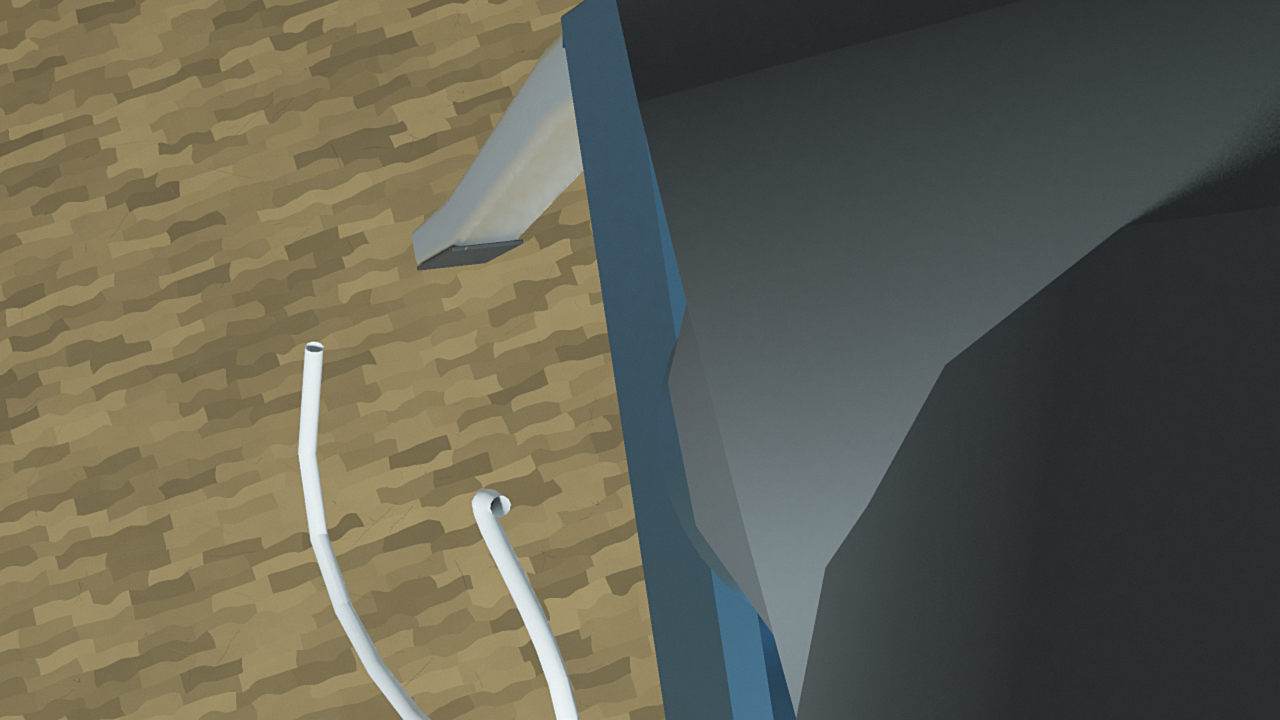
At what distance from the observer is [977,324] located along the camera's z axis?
1.048ft

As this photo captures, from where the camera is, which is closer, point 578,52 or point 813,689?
point 813,689

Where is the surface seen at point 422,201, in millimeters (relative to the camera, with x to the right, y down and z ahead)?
(-112, -82, 1840)

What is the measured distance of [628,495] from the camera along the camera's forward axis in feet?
5.666

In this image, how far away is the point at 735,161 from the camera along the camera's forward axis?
1.077 feet

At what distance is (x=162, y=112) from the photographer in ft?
6.232

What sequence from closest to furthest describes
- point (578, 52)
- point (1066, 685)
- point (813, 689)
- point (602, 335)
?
point (1066, 685) < point (813, 689) < point (578, 52) < point (602, 335)

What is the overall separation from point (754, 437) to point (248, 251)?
153.8cm

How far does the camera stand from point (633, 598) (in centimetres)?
169.7

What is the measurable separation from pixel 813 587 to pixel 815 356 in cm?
2.1

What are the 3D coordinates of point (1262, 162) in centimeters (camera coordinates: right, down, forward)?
(5.6, -1.8, 31.9)

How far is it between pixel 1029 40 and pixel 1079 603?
6.9 centimetres

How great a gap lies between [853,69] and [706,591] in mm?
149

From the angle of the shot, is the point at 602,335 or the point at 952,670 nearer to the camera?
the point at 952,670

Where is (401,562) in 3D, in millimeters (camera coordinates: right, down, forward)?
(-115, 98, 1729)

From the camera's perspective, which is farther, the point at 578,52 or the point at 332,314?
the point at 332,314

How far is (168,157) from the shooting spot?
188.3cm

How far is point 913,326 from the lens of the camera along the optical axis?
320 millimetres

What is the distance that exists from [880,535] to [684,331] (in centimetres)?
11.1

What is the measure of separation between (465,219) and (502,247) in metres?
0.016

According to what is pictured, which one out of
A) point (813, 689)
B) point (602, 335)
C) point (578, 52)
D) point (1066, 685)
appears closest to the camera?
point (1066, 685)

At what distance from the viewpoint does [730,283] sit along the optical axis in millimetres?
321

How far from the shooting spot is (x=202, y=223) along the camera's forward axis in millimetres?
1857
